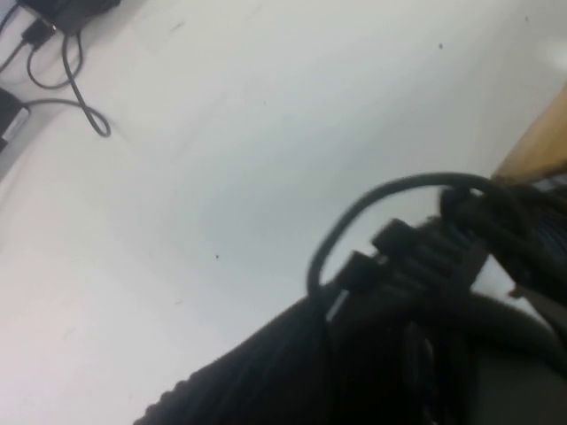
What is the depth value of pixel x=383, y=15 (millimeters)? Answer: 509 millimeters
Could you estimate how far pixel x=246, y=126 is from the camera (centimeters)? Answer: 51.3 centimeters
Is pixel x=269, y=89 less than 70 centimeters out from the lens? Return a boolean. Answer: true
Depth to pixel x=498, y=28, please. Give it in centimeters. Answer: 46.0 centimeters
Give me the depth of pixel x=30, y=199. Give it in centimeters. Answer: 57.4 centimeters
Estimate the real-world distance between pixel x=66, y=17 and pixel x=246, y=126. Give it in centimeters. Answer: 26.1 centimeters
